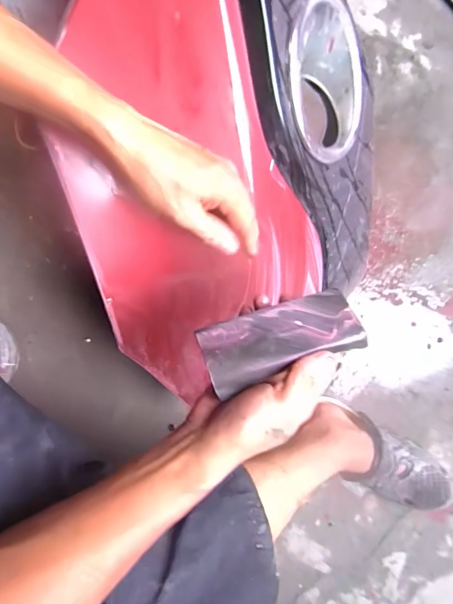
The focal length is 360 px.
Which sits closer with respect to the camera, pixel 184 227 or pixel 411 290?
pixel 184 227

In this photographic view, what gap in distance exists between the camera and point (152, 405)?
25.44 inches

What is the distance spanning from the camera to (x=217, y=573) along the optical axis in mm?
362

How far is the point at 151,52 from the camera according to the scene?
1.161ft

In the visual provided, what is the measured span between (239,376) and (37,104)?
26.0 cm

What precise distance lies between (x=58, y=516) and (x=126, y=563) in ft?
0.20

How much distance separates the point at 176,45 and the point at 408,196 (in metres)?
0.60

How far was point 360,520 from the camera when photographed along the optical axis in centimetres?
62.9

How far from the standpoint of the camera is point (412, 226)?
0.75 meters

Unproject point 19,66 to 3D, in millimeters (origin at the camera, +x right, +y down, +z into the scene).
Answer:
(-145, -165, 255)

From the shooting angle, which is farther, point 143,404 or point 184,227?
point 143,404

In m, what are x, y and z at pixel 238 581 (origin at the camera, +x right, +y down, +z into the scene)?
(0.012, 0.284, 0.371)

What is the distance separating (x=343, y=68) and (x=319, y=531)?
70.7 cm

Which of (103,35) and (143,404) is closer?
(103,35)

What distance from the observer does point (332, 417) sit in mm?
606

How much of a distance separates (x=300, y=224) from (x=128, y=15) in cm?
29.1

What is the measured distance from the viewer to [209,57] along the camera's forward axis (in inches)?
14.04

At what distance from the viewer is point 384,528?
631mm

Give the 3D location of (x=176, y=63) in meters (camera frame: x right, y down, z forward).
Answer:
(-0.049, -0.235, 0.359)

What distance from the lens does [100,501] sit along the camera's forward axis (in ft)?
0.88

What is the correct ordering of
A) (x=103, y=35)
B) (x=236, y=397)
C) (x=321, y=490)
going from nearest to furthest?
(x=236, y=397)
(x=103, y=35)
(x=321, y=490)

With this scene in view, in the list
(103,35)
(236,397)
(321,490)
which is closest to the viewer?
(236,397)

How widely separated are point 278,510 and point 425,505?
29.8 centimetres
